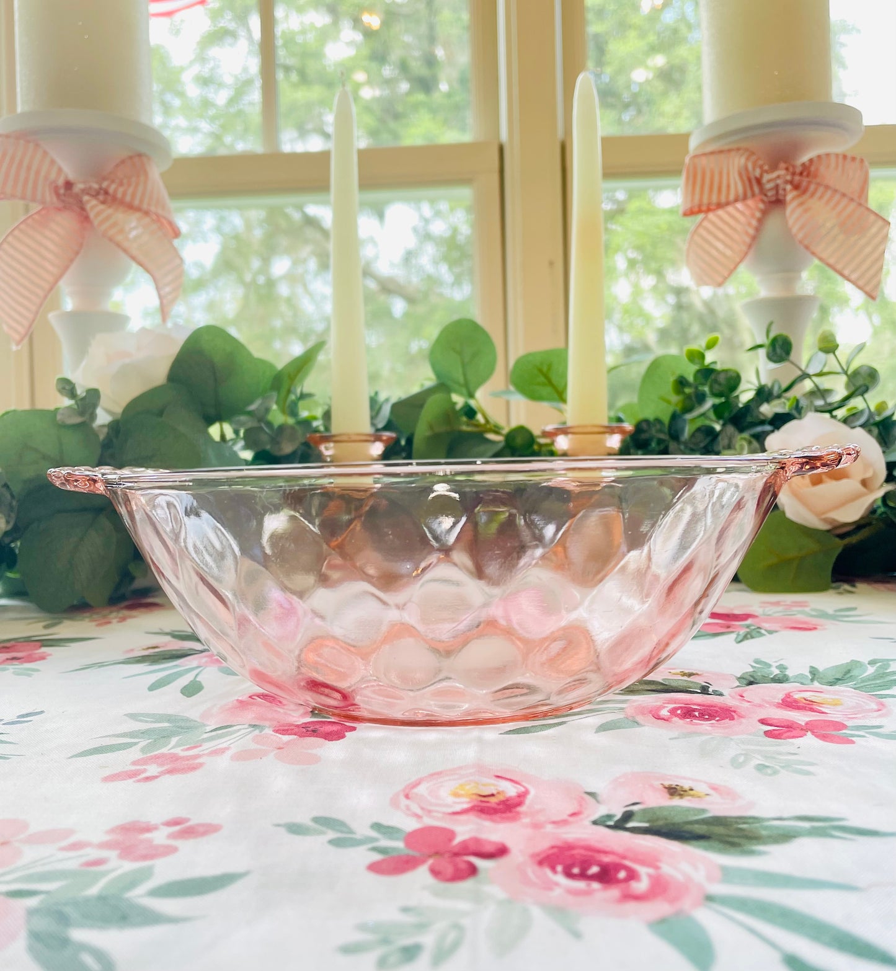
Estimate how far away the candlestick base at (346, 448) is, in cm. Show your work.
Opposite edges: (306, 439), (396, 437)
True span ≈ 5.1 cm
Span in the image = √((396 − 306)² + (439 − 437)²) = 90 px
Focal length ≈ 840 px
Depth = focal length × true span ÷ span in the image = 840 × 5.1 ÷ 90 = 47.6 cm
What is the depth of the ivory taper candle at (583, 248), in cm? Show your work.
Opposite edges: (587, 71), (585, 424)
True span ≈ 18.9 cm
Span in the image = √((587 − 585)² + (424 − 71)²) = 353 px
Depth = focal length × true span ÷ span in the image = 840 × 18.9 ÷ 353 = 45.0 cm
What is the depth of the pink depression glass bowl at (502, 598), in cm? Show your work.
Opposite edges: (50, 477), (854, 457)
True span ≈ 23.4 cm
Span in the image = √((854 − 50)² + (477 − 457)²) = 804 px
Depth = focal length × true span ÷ span in the image = 840 × 23.4 ÷ 804 = 24.4 cm
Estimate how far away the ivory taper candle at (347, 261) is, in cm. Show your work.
Opposite edges: (347, 90), (352, 433)
True span ≈ 20.3 cm
Span in the image = √((352 − 347)² + (433 − 90)²) = 343 px
Depth = focal length × true span ÷ span in the image = 840 × 20.3 ÷ 343 = 49.7 cm
